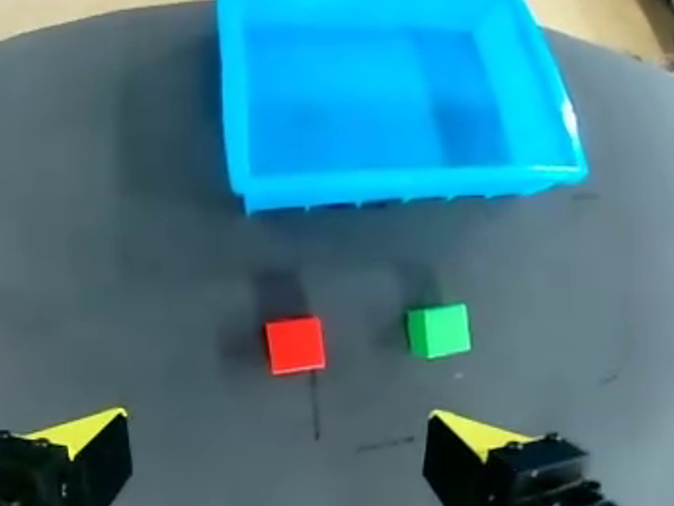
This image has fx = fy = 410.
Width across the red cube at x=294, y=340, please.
about 3.2 centimeters
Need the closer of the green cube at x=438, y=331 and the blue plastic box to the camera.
the green cube
